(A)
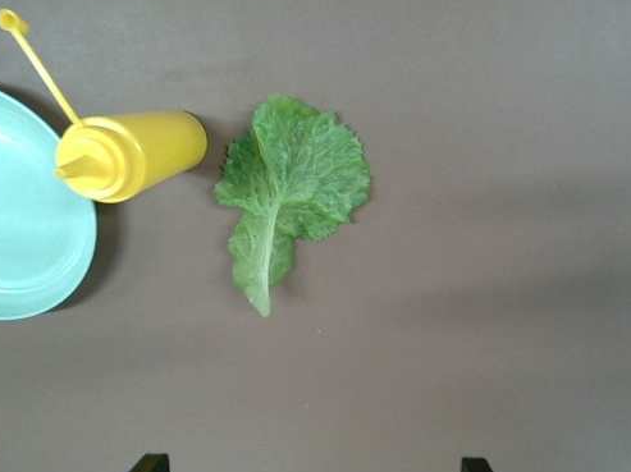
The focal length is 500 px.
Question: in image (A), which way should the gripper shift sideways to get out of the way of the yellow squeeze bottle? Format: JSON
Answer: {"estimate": "right"}

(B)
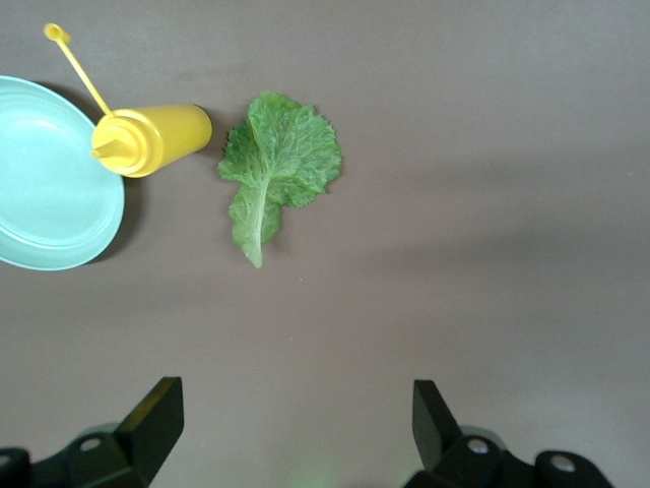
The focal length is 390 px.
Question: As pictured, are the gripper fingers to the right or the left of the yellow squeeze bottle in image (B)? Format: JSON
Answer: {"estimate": "right"}

